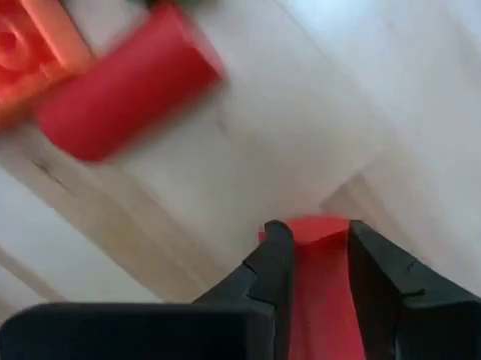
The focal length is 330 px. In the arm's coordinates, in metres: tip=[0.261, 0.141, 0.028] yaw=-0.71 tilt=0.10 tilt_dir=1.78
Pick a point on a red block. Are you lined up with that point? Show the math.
Red block: pixel (316, 275)
Going straight down, the gripper lands at: (316, 234)
Gap right in the image ≈ 0.001 m
Gap up in the image ≈ -0.014 m
Image right, in the arm's axes = (cos(yaw), sin(yaw)) = (cos(-0.71), sin(-0.71)) = (0.758, -0.652)
Image up, in the arm's axes = (-sin(yaw), cos(yaw)) = (0.652, 0.758)
Move = gap right × image right + gap up × image up = 0.001 × (0.758, -0.652) + (-0.014) × (0.652, 0.758) = (-0.008, -0.011) m
Goal = tip + move = (0.261, 0.141) + (-0.008, -0.011) = (0.253, 0.130) m
Length of the move = √((-0.008)² + (-0.011)²) = 0.014 m
Lined up (within 0.02 m)? 0.014 < 0.02, so yes
